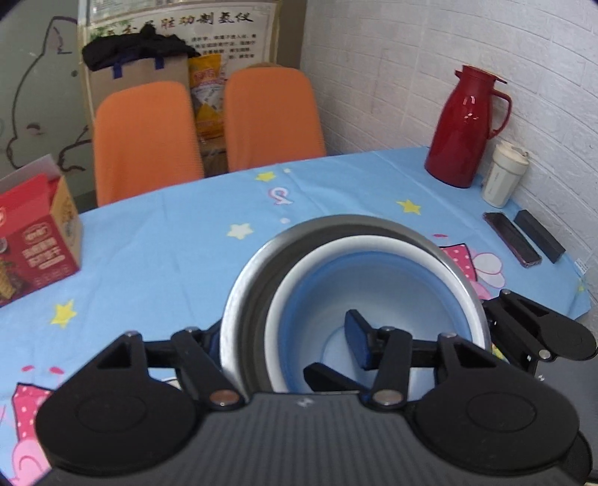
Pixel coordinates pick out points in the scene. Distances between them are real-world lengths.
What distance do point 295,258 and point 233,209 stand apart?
1.087ft

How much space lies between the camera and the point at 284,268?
13.9cm

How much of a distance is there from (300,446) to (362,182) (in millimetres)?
541

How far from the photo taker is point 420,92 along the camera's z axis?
69.9cm

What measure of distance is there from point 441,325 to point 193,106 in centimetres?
125.2

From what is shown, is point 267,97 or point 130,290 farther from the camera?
point 267,97

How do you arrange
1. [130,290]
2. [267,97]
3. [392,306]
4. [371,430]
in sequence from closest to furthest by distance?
[371,430], [392,306], [130,290], [267,97]

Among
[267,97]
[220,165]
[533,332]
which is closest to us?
[533,332]

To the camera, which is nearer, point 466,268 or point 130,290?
point 130,290

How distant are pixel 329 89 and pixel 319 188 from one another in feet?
2.745

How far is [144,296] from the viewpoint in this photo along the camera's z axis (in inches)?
11.93

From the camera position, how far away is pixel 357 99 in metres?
0.959

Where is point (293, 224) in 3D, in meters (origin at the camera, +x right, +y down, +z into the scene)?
(-0.023, -0.039, 0.431)

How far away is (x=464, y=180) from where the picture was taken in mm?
585

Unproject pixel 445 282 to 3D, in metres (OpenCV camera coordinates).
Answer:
(0.081, 0.020, 0.150)

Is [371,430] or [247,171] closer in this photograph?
[371,430]

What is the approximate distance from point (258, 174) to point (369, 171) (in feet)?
0.784

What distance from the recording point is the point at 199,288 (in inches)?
12.81

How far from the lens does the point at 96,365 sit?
6.5cm

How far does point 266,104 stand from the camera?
2.891 feet

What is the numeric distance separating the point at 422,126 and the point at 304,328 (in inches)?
31.88

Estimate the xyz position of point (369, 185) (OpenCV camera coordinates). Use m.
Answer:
(0.121, -0.126, 0.539)

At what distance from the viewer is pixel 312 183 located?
52.2cm
